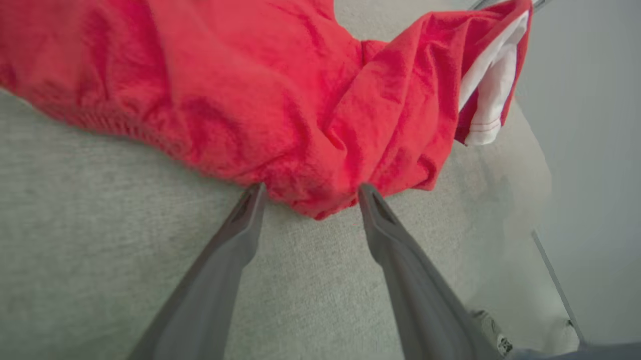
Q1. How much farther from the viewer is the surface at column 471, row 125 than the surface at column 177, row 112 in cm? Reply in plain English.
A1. Just about 11.1 cm.

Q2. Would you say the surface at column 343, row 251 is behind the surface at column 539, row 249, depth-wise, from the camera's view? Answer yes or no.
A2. No.

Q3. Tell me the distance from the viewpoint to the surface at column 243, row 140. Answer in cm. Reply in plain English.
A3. 9.8 cm.

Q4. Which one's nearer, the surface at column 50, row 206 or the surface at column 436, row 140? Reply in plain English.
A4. The surface at column 50, row 206 is closer to the camera.

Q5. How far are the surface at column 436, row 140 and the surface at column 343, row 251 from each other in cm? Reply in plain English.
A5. Somewhere around 9.7 cm.

